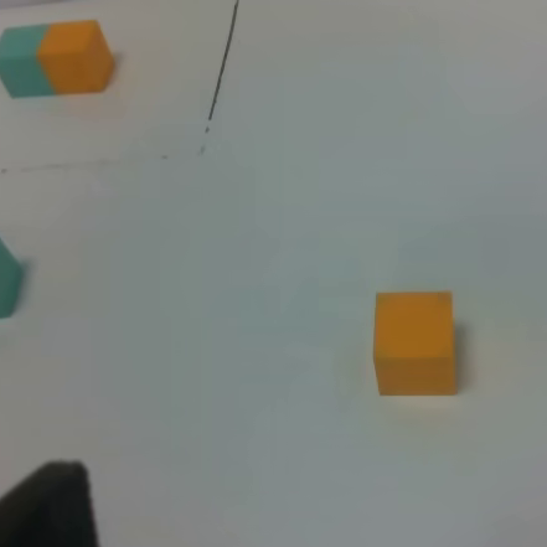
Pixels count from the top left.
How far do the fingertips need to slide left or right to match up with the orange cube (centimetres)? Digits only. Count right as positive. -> 5.2
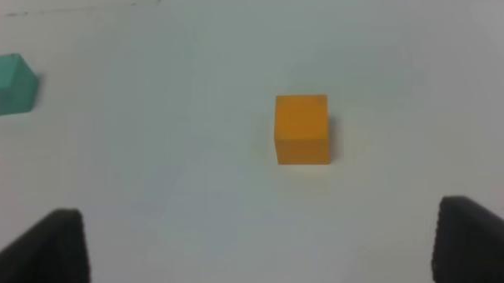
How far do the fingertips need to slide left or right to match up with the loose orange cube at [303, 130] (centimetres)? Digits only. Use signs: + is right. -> 5.3
